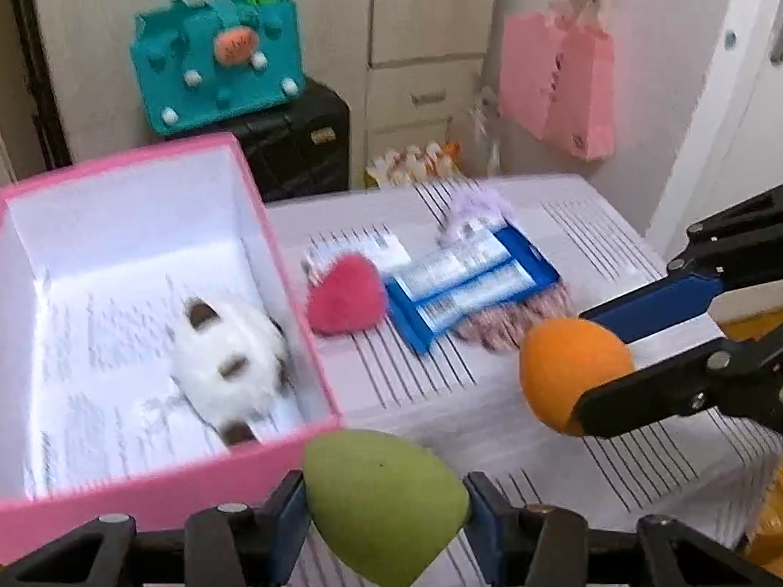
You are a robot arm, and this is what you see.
Input: teleop here, will the green egg-shaped sponge near 375,498 fit between the pads at 2 cm open? Return a boolean.
Output: false
Input: Need depth of the pink box near 135,498 from the camera. Give it in centimetres.
Output: 21.3 cm
Input: The teal bag near 215,62 and the green egg-shaped sponge near 375,498: which of them is farther from the lens?
Output: the teal bag
Input: Checking: how far is the pink box near 135,498 from the green egg-shaped sponge near 375,498, in centimetres?
Output: 13.7 cm
Input: Which has the lower depth value, the orange egg-shaped sponge near 565,360 or the pink fluffy heart near 346,294?
Output: the orange egg-shaped sponge
